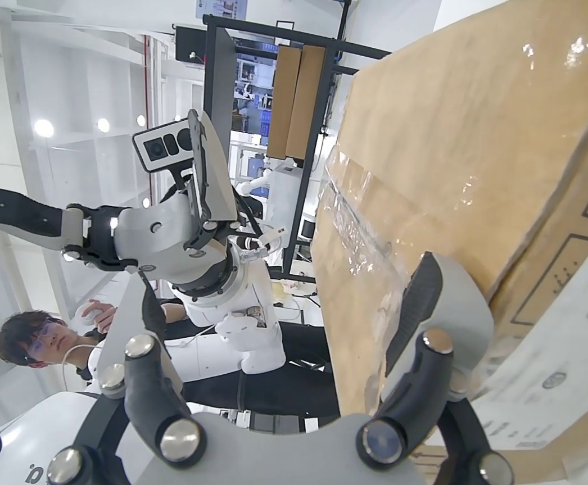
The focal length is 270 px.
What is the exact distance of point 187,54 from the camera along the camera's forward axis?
3206 mm

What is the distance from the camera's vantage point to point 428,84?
13.6 centimetres

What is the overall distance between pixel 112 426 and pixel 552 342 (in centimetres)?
14.7

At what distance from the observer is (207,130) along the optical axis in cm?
14.4

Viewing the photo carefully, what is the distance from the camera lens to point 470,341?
7.6 cm

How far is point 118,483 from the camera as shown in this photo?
60mm

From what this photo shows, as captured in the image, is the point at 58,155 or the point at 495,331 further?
the point at 58,155

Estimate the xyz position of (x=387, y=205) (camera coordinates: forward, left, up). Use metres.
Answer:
(0.168, -0.058, 0.021)

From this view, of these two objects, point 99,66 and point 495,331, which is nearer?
point 495,331

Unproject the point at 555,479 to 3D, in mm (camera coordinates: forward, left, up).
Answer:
(169, -182, -166)

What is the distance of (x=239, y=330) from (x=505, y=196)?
1.013 ft

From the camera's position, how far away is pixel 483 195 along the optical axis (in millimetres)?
92

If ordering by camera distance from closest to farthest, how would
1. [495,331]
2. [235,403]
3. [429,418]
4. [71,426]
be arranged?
[429,418]
[495,331]
[71,426]
[235,403]

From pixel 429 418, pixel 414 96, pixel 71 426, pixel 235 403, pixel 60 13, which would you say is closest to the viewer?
pixel 429 418

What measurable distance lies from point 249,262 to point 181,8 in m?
4.03

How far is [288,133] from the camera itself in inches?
32.10

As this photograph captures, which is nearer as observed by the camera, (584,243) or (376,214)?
(584,243)

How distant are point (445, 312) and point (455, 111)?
8.6cm

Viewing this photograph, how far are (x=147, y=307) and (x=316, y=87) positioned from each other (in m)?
0.82

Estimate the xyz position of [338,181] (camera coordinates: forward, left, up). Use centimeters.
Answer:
(29.2, -4.8, 6.3)

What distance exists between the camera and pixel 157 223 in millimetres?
190

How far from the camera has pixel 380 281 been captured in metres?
0.17

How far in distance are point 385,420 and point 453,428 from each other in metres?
0.03
